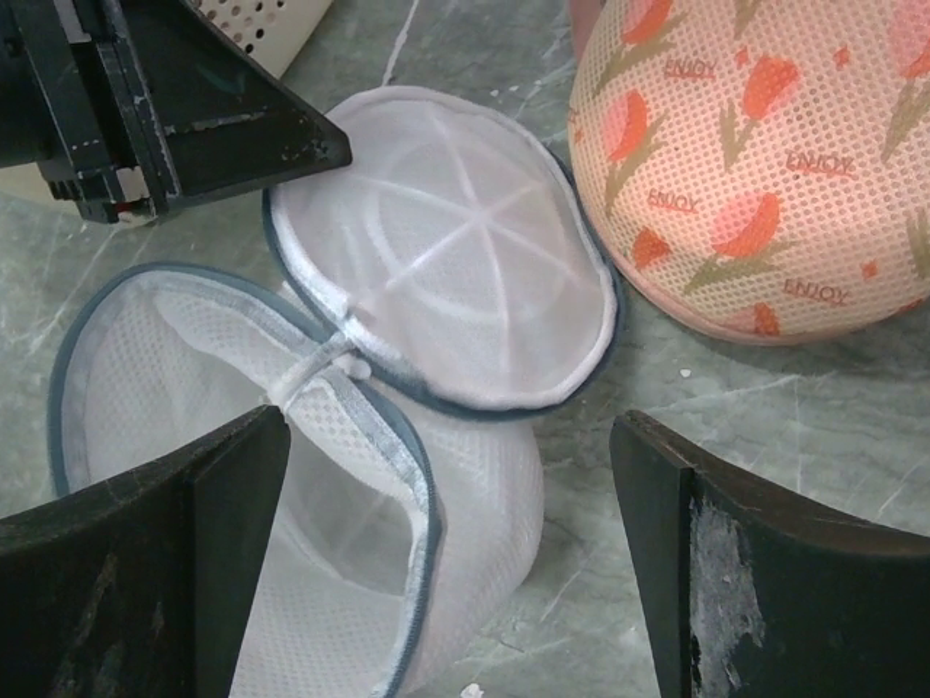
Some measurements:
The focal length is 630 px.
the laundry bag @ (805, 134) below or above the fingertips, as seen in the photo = Above
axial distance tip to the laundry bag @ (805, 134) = 0.12 m
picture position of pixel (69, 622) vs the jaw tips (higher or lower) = Lower
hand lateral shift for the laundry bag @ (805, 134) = Right by 0.13 m
